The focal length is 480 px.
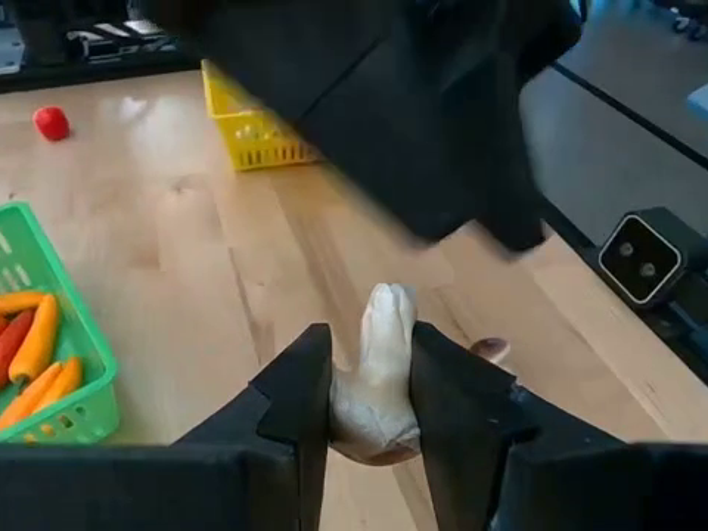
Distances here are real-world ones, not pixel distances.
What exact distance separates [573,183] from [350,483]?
180.8 cm

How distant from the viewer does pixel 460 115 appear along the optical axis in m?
0.107

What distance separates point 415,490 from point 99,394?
0.149m

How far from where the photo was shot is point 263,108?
9.9cm

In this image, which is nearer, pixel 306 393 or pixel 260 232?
pixel 306 393

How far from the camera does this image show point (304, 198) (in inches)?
14.67

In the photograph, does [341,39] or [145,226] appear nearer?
[341,39]

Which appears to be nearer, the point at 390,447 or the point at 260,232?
the point at 390,447

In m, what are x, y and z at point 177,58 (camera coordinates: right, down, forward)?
(-0.195, -0.228, 0.516)

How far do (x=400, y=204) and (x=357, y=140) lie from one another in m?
0.015

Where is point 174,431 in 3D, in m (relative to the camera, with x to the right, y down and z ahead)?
(-0.091, 0.084, 0.234)

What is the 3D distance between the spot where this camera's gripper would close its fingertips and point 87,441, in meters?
0.181

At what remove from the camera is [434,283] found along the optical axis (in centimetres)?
31.6

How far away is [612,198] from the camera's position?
174.3cm

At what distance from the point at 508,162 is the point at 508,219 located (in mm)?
13

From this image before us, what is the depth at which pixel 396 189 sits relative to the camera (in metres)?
0.091

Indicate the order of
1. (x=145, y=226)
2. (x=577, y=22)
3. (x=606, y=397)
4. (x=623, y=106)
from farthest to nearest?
1. (x=623, y=106)
2. (x=145, y=226)
3. (x=606, y=397)
4. (x=577, y=22)

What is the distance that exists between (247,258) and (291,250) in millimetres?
31

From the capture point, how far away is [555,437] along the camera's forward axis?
0.061m

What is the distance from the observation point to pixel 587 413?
10.08 inches

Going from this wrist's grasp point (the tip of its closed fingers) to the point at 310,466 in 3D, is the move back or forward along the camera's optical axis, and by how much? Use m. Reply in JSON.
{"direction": "back", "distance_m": 0.038}

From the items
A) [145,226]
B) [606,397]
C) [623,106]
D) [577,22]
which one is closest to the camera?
[577,22]

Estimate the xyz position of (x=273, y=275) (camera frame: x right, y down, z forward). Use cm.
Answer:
(-5.4, 0.6, 31.4)

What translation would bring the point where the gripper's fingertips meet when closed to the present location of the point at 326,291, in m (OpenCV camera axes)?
(-0.021, -0.004, 0.197)

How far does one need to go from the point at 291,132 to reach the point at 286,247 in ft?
0.784

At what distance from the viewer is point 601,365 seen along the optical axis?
279 millimetres

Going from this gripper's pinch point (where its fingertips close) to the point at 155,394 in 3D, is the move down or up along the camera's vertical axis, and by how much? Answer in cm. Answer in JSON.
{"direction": "down", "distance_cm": 4.9}
